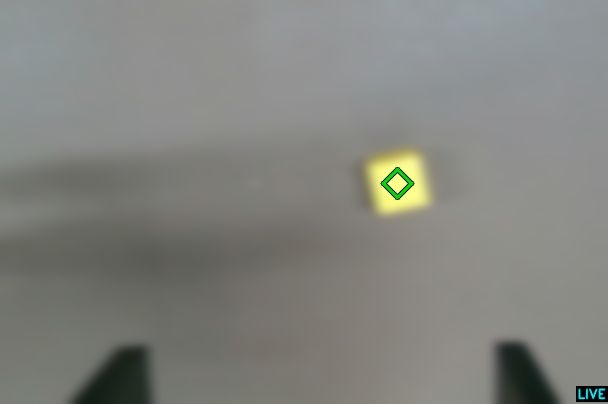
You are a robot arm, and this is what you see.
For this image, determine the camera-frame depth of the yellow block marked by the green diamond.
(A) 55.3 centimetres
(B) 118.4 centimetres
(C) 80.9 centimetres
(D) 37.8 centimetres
(A) 55.3 centimetres
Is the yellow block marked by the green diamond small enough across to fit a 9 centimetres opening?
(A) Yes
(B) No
(A) Yes
